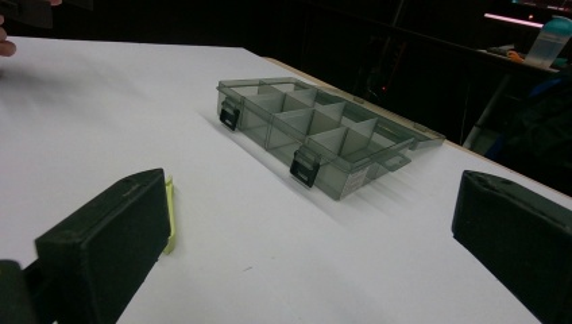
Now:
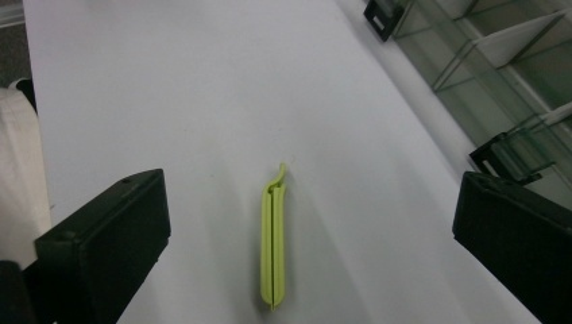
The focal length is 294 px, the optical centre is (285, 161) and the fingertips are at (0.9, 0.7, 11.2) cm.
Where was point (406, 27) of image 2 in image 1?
[246, 123]
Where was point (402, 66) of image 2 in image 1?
[247, 142]
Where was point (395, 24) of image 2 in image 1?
[237, 119]
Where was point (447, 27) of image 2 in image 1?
[273, 121]
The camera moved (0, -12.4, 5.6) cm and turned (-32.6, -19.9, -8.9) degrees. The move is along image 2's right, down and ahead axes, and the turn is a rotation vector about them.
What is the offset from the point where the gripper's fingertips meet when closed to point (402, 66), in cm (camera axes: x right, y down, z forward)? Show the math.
In image 1: (247, 142)
Lens distortion: small
Corrected for the turn = (247, 142) rotated by (32.6, 19.9, 8.9) degrees = (377, -57)
Parallax in y = -57 − 66 = -123 px
Pixels from centre = -57 − 161 = -218 px
Depth = (focal length × move down − pixels from centre × move ahead) ÷ parallax = (294 × (-12.4) − (-218) × 5.6) ÷ (-123) = (-3645.6 − (-1220.8)) ÷ (-123) = -2424.8 ÷ (-123) = 19.7 cm
Right of the camera = (x − centre x) × depth ÷ focal length = (402 − 285) × 19.7 ÷ 294 = 7.8 cm
Down from the camera = (y − centre y) × depth ÷ focal length = (66 − 161) × 19.7 ÷ 294 = -6.4 cm
Offset = (right, down, depth) − fingertips = (7.8, -6.4, 19.7) − (0.9, 0.7, 11.2) = (6.9, -7.1, 8.5) cm
Would closing now pinch that exact spot? no
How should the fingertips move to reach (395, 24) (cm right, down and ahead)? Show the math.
In image 1: (237, 119)
Lens distortion: small
Corrected for the turn = (237, 119) rotated by (32.6, 19.9, 8.9) degrees = (370, -96)
Parallax in y = -96 − 24 = -120 px
Pixels from centre = -96 − 161 = -257 px
Depth = (focal length × move down − pixels from centre × move ahead) ÷ parallax = (294 × (-12.4) − (-257) × 5.6) ÷ (-120) = (-3645.6 − (-1439.2)) ÷ (-120) = -2206.4 ÷ (-120) = 18.4 cm
Right of the camera = (x − centre x) × depth ÷ focal length = (395 − 285) × 18.4 ÷ 294 = 6.9 cm
Down from the camera = (y − centre y) × depth ÷ focal length = (24 − 161) × 18.4 ÷ 294 = -8.6 cm
Offset = (right, down, depth) − fingertips = (6.9, -8.6, 18.4) − (0.9, 0.7, 11.2) = (6.0, -9.3, 7.2) cm
Would closing now pinch that exact spot? no
